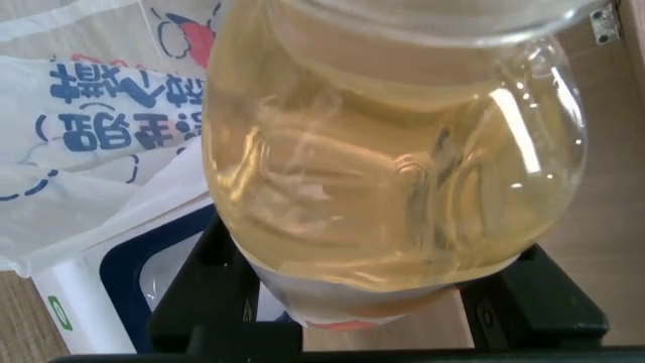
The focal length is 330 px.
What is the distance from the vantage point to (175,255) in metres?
0.17

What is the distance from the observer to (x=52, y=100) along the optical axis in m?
0.18

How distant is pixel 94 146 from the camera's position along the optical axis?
0.621ft

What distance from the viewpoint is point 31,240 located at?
12.5 centimetres

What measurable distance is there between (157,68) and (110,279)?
150mm

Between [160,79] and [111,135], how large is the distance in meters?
0.05

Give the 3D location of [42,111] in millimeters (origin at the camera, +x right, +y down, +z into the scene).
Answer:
(-151, -37, 178)

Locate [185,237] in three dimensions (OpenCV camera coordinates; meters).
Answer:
(-0.070, 0.030, 0.171)

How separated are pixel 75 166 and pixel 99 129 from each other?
0.03m

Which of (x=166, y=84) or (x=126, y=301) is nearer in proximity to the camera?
(x=126, y=301)

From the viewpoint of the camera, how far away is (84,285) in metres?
0.14

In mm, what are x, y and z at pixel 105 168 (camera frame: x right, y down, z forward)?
(-105, -5, 160)

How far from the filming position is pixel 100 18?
21.0 centimetres

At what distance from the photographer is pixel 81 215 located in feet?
0.46

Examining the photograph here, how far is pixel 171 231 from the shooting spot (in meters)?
0.17

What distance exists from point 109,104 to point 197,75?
7.0 cm

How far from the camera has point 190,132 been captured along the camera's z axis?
230 mm

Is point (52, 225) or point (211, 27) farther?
point (211, 27)

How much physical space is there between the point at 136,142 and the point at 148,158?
3.5 centimetres

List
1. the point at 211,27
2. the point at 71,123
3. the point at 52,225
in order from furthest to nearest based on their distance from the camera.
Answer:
the point at 211,27
the point at 71,123
the point at 52,225

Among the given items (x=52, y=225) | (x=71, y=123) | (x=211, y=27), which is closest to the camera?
(x=52, y=225)
